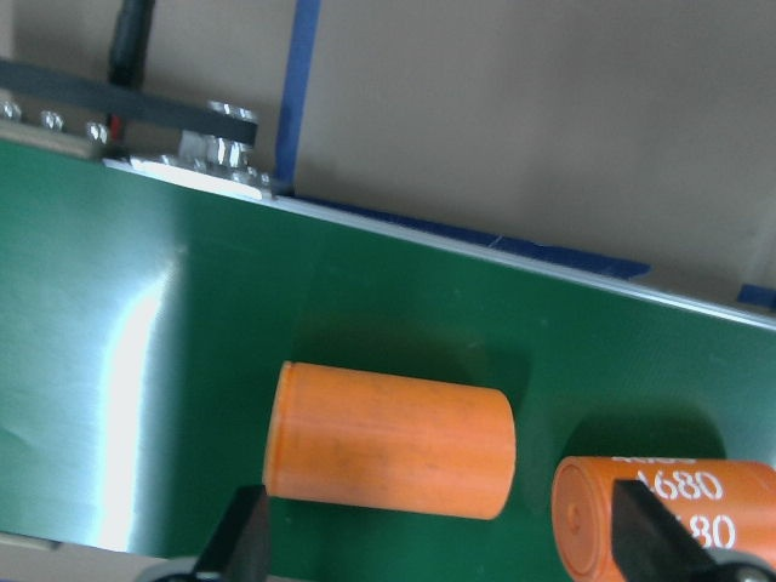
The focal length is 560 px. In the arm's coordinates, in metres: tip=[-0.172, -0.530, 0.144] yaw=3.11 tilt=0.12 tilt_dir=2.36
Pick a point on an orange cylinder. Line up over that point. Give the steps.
Orange cylinder: at (365, 439)
Going straight down, the gripper lands at: (415, 428)
Error right in the picture ≈ -0.018 m
Error up in the picture ≈ -0.002 m
Picture right, in the arm's axes = (cos(yaw), sin(yaw)) = (cos(3.11), sin(3.11)) = (-1.000, 0.032)
Picture up, in the arm's axes = (-sin(yaw), cos(yaw)) = (-0.032, -1.000)
Move = error right × picture right + error up × picture up = -0.018 × (-1.000, 0.032) + (-0.002) × (-0.032, -1.000) = (0.018, 0.001) m
Goal = tip + move = (-0.172, -0.530) + (0.018, 0.001) = (-0.154, -0.529) m
Length of the move = √(0.018² + 0.001²) = 0.018 m
Lined up already (within 0.02 m)? 0.018 < 0.02, so yes
